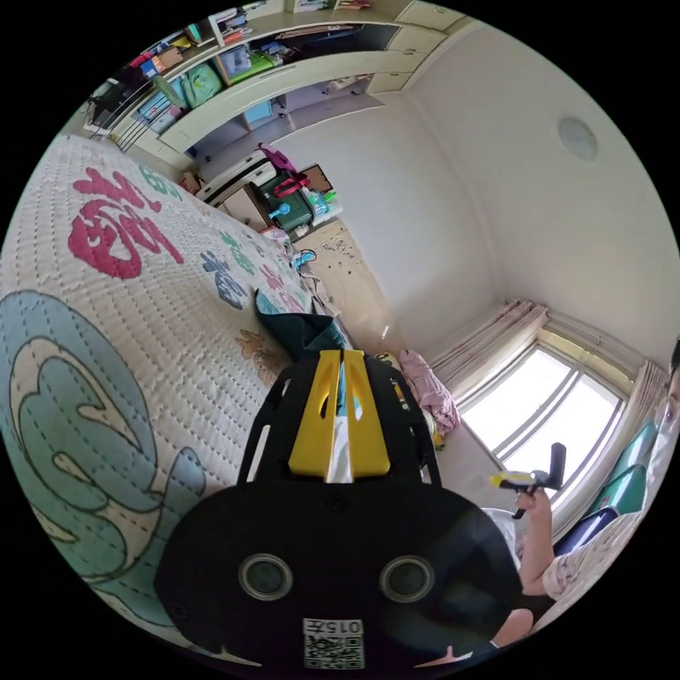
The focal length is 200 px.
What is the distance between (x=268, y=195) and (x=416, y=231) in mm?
2052

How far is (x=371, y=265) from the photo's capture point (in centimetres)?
257.3

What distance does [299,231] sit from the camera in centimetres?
205.4

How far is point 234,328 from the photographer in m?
0.27

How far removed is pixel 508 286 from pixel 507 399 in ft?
7.15

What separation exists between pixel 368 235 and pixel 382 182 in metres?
0.83

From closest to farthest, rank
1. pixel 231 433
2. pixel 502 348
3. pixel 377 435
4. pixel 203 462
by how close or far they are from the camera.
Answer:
pixel 377 435, pixel 203 462, pixel 231 433, pixel 502 348

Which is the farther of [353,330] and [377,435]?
[353,330]

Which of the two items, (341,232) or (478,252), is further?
(478,252)

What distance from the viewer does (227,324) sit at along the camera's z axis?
0.856 feet

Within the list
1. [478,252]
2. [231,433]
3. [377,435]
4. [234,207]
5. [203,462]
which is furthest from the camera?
[478,252]

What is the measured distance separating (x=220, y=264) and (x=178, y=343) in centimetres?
25.7

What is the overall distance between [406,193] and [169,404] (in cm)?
327.8

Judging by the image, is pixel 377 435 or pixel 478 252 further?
pixel 478 252

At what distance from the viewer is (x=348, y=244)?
240.1 centimetres

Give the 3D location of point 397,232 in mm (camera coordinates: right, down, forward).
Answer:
(785, -1600, 2462)

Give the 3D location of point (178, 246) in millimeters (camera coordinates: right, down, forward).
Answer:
(-256, -157, 224)

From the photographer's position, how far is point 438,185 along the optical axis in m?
2.26

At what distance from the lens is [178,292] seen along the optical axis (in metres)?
0.19

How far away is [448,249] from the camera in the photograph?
2674mm

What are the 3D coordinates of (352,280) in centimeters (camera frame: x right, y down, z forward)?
(14.4, -88.4, 257.3)

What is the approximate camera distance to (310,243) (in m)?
2.25

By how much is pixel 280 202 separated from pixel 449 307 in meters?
2.94
